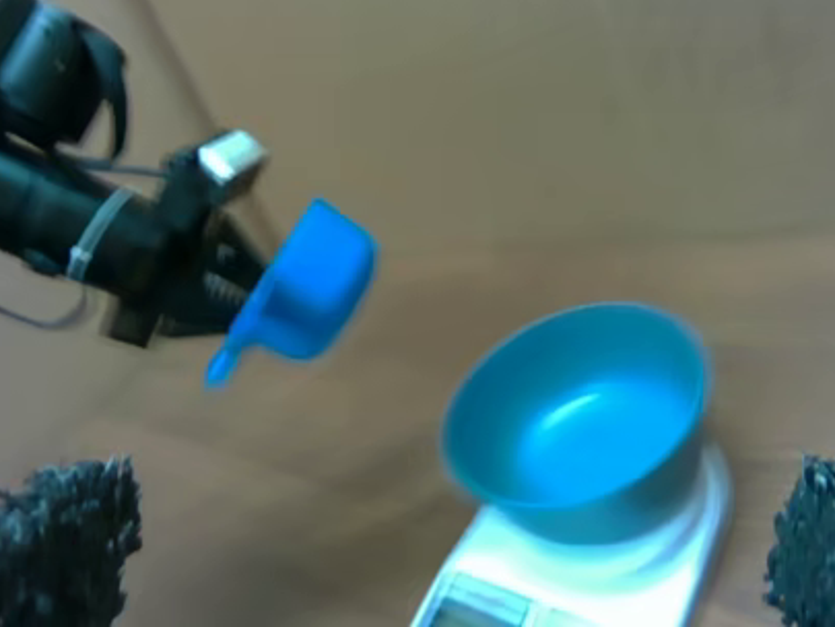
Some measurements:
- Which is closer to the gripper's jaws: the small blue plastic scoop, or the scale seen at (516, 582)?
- The small blue plastic scoop
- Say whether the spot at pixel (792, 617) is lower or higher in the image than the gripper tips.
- Lower
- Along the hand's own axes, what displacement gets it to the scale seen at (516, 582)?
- Right: 2.9 cm, then down: 28.0 cm, then forward: 21.4 cm
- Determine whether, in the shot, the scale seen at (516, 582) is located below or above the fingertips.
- Below
